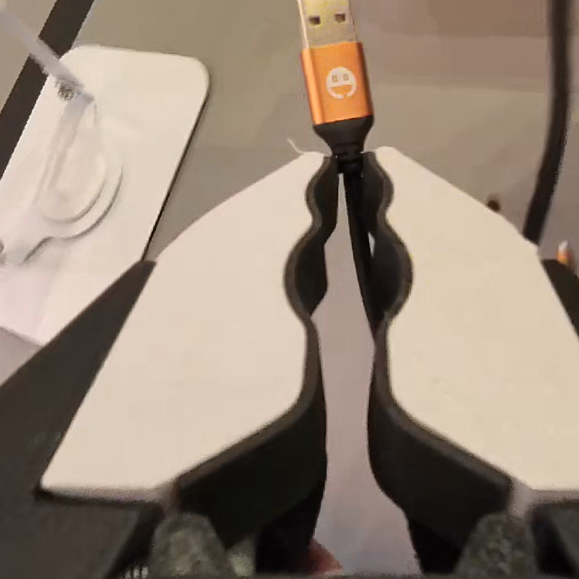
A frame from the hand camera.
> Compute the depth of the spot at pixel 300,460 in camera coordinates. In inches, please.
Roughly 3.0 inches from the viewpoint.
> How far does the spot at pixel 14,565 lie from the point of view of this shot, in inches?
2.5 inches or so.
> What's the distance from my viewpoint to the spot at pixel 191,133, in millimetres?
The depth is 428 millimetres.
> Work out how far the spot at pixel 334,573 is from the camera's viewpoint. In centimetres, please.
About 32.4 centimetres from the camera.
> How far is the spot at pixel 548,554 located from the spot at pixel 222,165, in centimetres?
37.6 centimetres
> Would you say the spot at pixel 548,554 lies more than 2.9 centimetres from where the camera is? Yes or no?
yes
